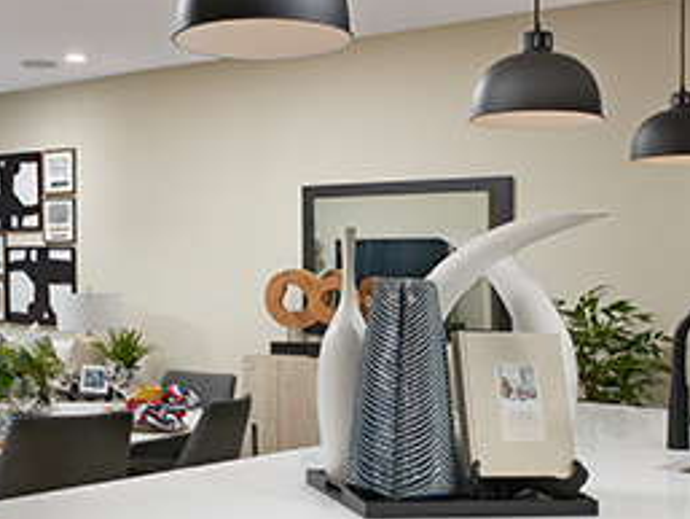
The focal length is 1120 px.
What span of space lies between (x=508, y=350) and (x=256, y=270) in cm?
539

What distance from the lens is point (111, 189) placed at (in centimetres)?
806

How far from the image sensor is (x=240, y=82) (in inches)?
290

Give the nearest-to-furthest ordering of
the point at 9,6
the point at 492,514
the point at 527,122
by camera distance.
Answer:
the point at 492,514 → the point at 527,122 → the point at 9,6

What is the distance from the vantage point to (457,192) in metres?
6.49

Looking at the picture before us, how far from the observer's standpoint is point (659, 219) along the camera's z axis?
590cm

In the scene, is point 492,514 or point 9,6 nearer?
point 492,514

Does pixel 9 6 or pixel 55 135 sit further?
pixel 55 135

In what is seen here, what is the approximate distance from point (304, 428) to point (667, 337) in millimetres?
2095

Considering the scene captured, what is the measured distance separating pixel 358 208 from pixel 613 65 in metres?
1.68

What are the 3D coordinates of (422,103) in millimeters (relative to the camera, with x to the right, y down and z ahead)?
(434, -903, 6603)

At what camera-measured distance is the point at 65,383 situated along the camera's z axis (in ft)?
18.1

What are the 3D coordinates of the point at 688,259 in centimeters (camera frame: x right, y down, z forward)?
(164, -1, 582)

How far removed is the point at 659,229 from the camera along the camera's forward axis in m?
5.90

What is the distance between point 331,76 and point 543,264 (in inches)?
68.9

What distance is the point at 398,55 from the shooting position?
21.9 ft

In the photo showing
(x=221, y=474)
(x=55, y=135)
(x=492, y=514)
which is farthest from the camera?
(x=55, y=135)

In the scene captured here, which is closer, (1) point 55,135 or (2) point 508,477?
(2) point 508,477

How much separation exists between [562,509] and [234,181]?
221 inches

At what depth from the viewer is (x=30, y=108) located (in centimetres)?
850

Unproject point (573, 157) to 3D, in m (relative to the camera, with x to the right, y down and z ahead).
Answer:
(1.17, -0.54, 6.11)

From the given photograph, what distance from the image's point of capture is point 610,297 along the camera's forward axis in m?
6.07

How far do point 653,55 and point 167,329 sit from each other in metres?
3.69
